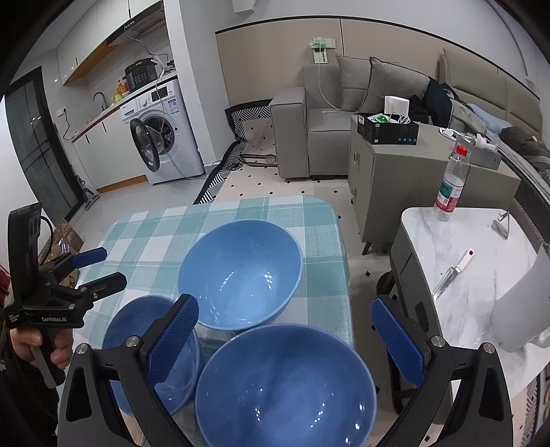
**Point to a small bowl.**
[182, 367]

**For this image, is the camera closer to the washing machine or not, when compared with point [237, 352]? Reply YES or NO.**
NO

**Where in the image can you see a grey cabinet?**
[413, 172]

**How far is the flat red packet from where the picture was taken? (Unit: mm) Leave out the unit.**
no flat red packet in this image

